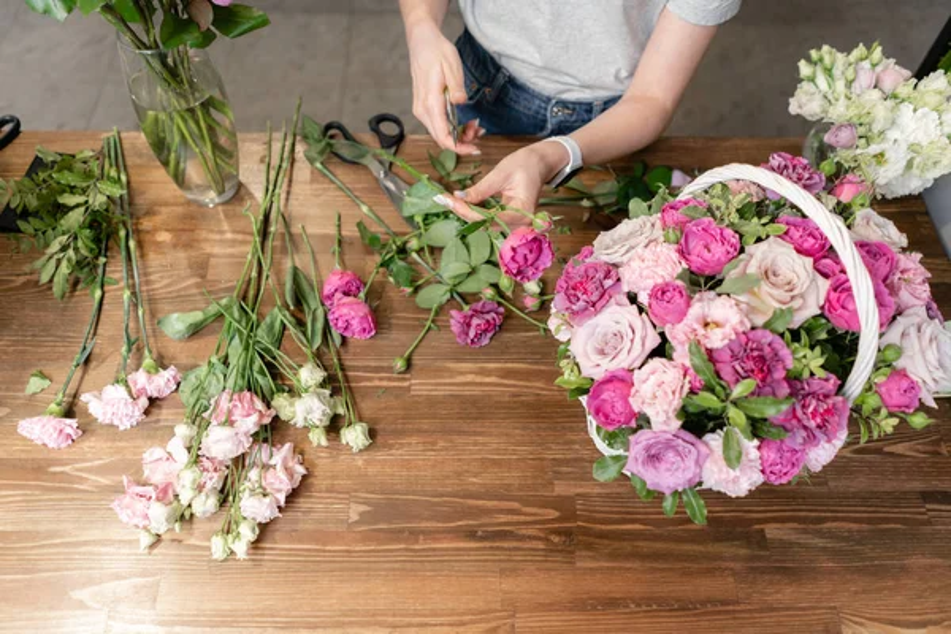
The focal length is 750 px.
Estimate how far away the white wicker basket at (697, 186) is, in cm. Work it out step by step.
Opposite edges: (597, 449), (845, 224)
Real size ≈ 29.4 cm
Size in pixels = √((845 − 597)² + (449 − 224)²) = 335 px
Depth = focal length × real size / size in pixels = 750 × 29.4 / 335 = 65.8 cm
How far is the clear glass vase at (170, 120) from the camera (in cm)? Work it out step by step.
Opposite edges: (117, 35), (229, 199)
Real size ≈ 25.9 cm
Size in pixels = √((229 − 117)² + (199 − 35)²) = 199 px
Depth = focal length × real size / size in pixels = 750 × 25.9 / 199 = 97.6 cm
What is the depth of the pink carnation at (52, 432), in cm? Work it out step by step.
Opposite edges: (16, 425), (80, 435)
Real size ≈ 7.8 cm
Size in pixels = √((80 − 16)² + (435 − 425)²) = 65 px
Depth = focal length × real size / size in pixels = 750 × 7.8 / 65 = 90.0 cm
